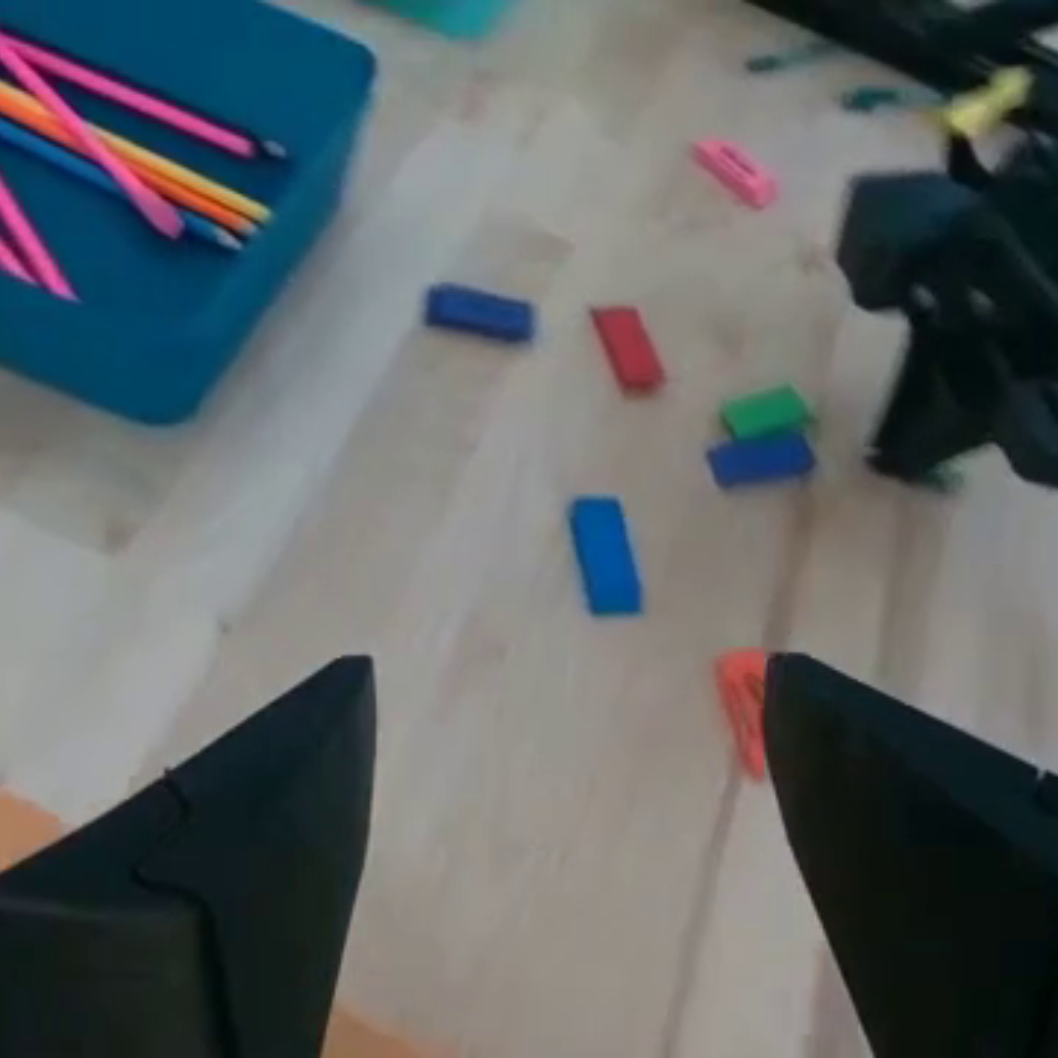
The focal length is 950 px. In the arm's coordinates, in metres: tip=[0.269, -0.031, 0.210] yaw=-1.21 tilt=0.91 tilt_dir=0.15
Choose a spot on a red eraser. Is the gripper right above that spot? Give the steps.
Red eraser: pixel (615, 321)
Going straight down, the gripper lands at: (340, 953)
Gap right in the picture ≈ 0.104 m
Gap up in the picture ≈ 0.274 m
Picture right, in the arm's axes = (cos(yaw), sin(yaw)) = (cos(-1.21), sin(-1.21)) = (0.353, -0.936)
Picture up, in the arm's axes = (-sin(yaw), cos(yaw)) = (0.936, 0.353)
Move = gap right × picture right + gap up × picture up = 0.104 × (0.353, -0.936) + 0.274 × (0.936, 0.353) = (0.293, -0.001) m
New position = tip + move = (0.269, -0.031) + (0.293, -0.001) = (0.562, -0.032) m
Distance to move = √(0.293² + (-0.001)²) = 0.293 m
Lined up (within 0.02 m)? 0.293 ≥ 0.02, so no
